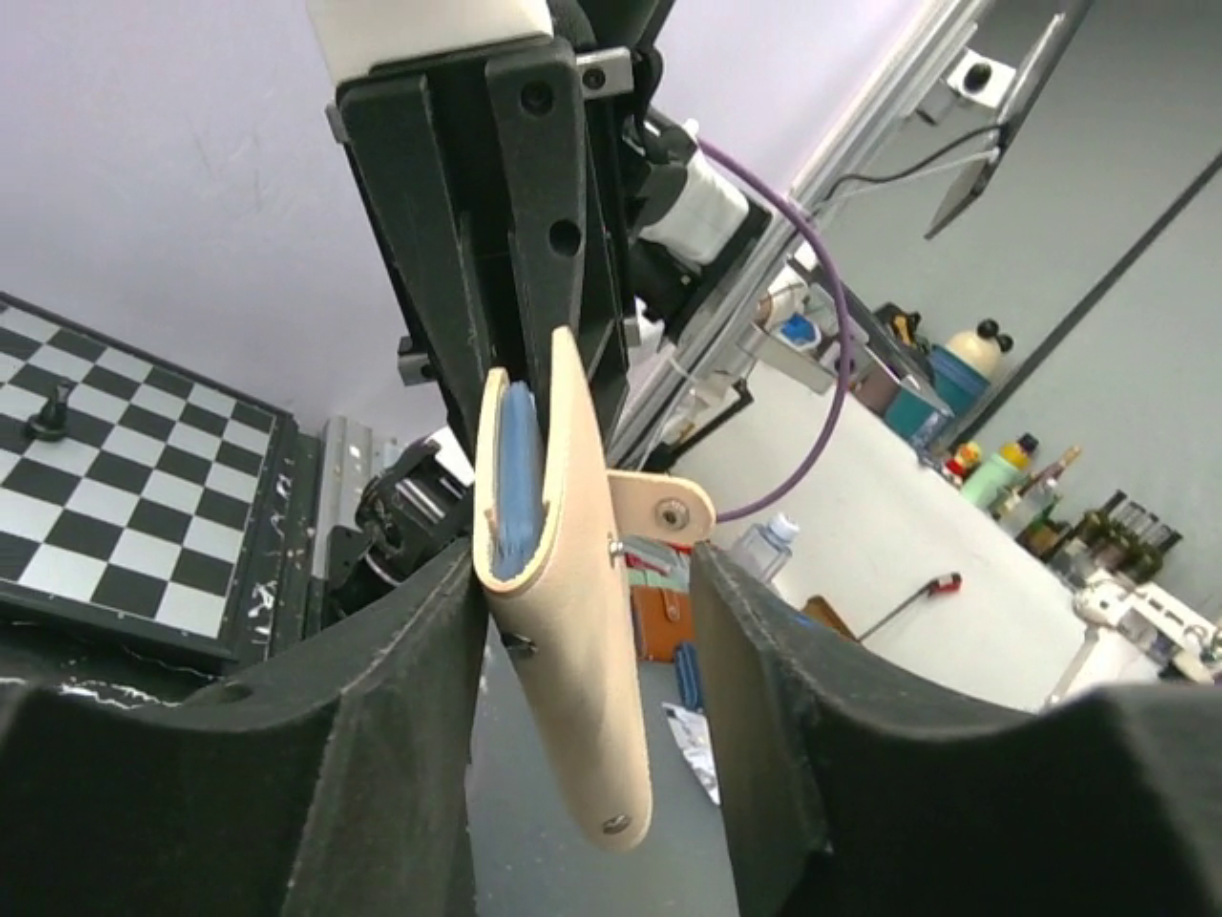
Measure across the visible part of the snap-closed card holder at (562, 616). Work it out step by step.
Actual size ~ 9.8 cm
Opposite edges: (584, 833), (596, 420)
Apparent size = sqrt((596 - 584)**2 + (833 - 420)**2) = 413 px
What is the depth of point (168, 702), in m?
0.43
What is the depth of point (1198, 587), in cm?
218.6
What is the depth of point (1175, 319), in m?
2.46
